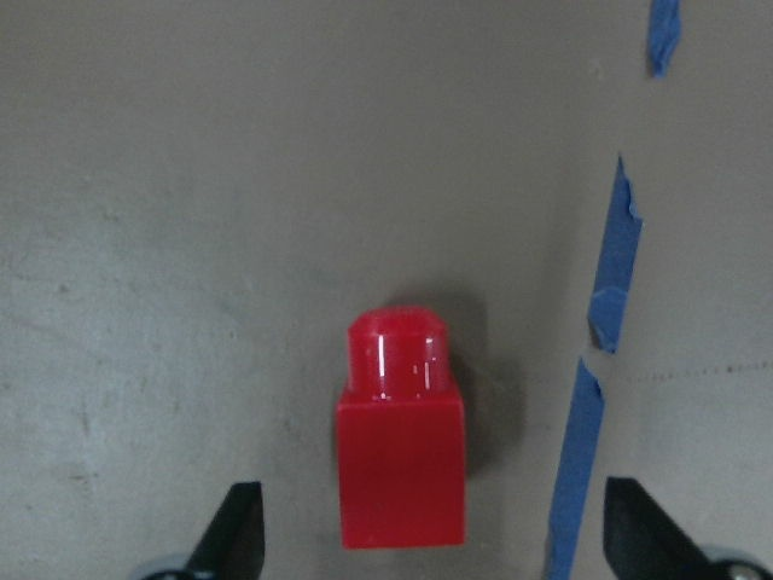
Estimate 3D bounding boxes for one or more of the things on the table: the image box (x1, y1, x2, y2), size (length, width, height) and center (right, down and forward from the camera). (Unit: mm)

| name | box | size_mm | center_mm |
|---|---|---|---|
| red block | [337, 307, 465, 549] | [56, 30, 33] | [4, 33, 151] |

